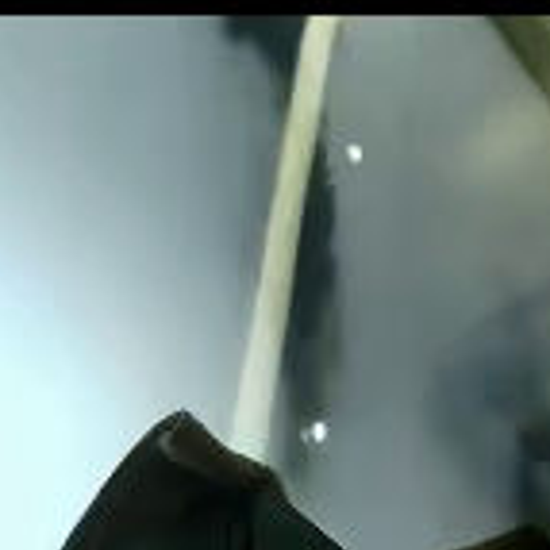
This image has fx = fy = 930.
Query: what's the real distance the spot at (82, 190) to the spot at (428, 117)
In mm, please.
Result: 315
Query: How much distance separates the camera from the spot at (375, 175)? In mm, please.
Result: 589
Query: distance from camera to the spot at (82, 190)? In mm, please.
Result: 418
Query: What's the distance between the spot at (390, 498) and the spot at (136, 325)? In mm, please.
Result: 194
